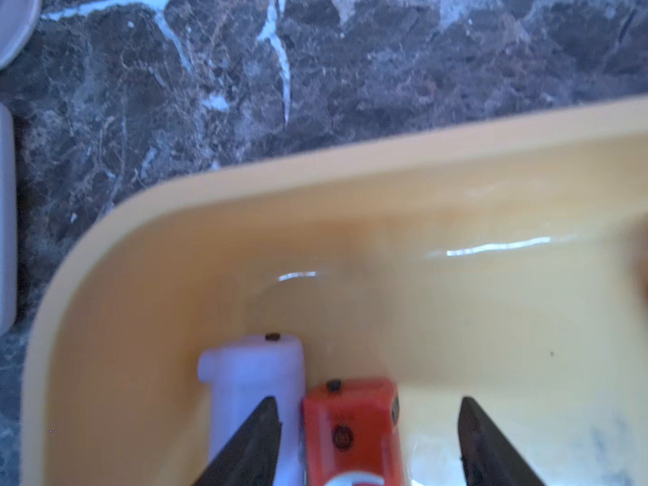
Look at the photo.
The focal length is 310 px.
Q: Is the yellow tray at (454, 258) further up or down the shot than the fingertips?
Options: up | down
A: up
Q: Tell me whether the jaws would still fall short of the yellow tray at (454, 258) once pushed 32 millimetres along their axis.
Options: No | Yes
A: Yes
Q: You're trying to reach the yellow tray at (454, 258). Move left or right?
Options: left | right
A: right
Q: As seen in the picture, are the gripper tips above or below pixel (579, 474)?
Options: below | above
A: above
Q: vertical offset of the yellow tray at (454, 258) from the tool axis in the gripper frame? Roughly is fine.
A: 18 millimetres up.
